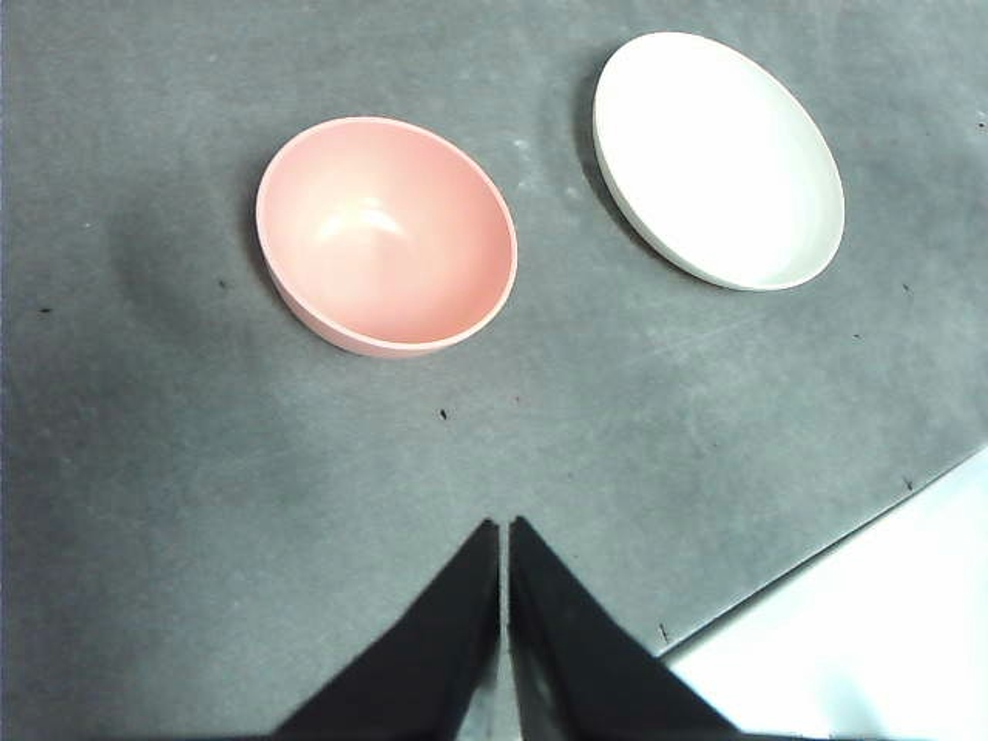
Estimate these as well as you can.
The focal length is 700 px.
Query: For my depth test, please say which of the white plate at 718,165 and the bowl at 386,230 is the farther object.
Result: the white plate
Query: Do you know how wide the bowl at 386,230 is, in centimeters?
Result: 12.0 cm
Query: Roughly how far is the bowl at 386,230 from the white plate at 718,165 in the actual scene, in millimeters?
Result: 257 mm
